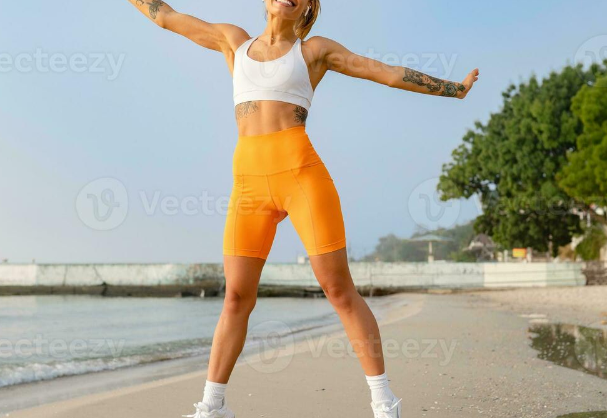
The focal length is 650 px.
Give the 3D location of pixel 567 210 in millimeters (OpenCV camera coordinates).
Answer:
(14106, 75, 34911)

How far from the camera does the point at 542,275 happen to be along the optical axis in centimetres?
3500

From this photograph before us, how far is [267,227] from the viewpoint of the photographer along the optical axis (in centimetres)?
294

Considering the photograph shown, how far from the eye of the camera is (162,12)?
3.29m

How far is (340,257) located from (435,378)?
3146 millimetres

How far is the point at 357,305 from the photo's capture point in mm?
2945

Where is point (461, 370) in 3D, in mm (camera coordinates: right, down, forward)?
(1472, 1515, 6057)

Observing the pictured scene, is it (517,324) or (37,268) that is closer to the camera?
(517,324)

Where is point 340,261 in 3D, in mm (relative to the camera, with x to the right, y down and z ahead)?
(161, 231, 2845)

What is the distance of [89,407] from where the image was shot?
176 inches

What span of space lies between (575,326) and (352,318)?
9.83m

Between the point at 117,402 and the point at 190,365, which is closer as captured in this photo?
the point at 117,402

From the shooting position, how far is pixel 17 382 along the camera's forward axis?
24.3 feet

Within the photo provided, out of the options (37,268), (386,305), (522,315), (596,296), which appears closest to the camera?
(522,315)

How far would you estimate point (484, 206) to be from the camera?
37972mm

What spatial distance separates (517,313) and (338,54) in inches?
541

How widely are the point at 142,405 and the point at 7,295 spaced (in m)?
52.9

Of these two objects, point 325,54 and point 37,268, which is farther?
point 37,268

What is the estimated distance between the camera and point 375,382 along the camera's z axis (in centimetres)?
295

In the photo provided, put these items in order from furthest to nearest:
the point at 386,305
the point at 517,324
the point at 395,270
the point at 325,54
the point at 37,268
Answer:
the point at 37,268 → the point at 395,270 → the point at 386,305 → the point at 517,324 → the point at 325,54

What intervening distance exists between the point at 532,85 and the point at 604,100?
8.06m

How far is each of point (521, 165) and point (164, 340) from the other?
1017 inches

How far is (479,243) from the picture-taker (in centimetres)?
7233
